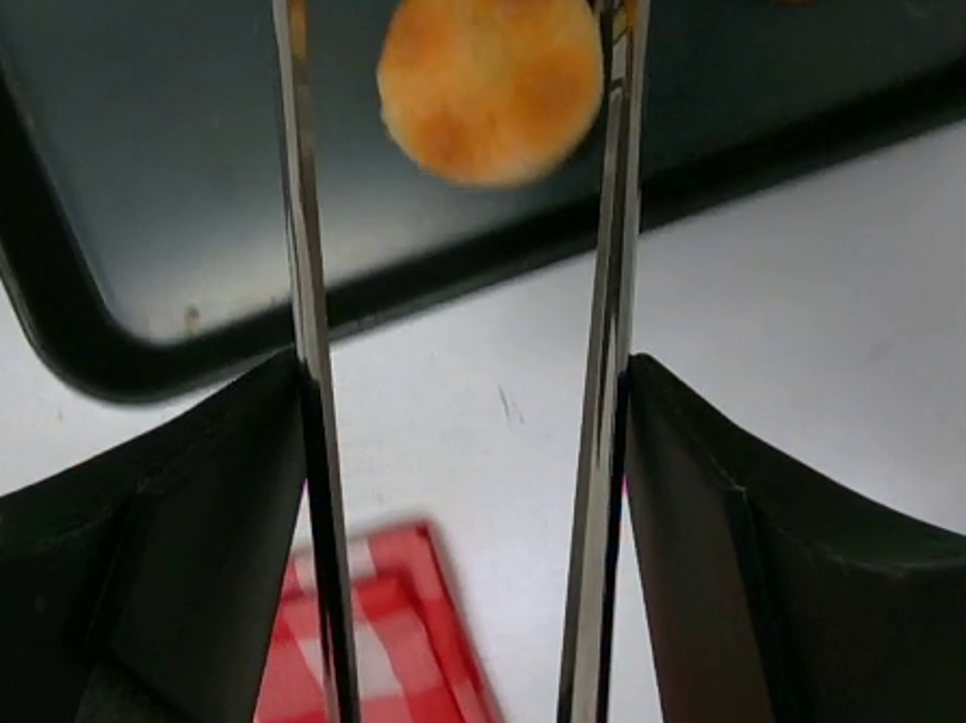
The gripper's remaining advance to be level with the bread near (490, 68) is 5 in.
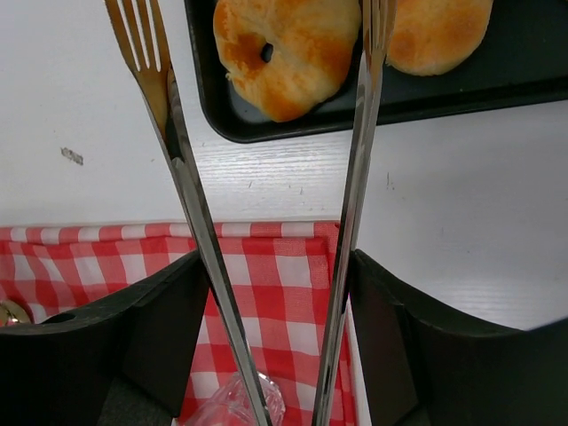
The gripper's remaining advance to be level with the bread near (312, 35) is 6 in.
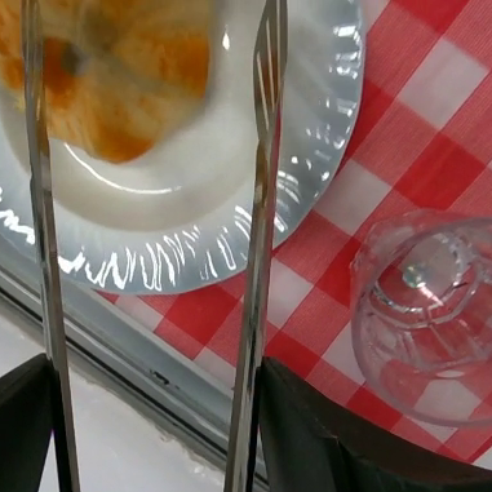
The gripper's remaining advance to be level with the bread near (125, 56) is 5 in.
